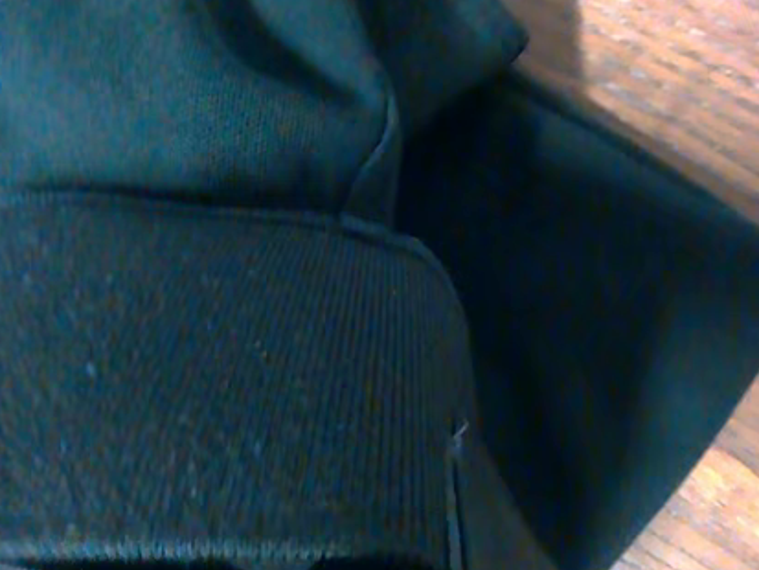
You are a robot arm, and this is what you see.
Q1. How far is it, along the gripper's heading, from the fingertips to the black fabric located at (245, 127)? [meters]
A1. roughly 0.043 m

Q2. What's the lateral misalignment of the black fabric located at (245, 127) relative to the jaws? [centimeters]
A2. 3.7 cm to the left

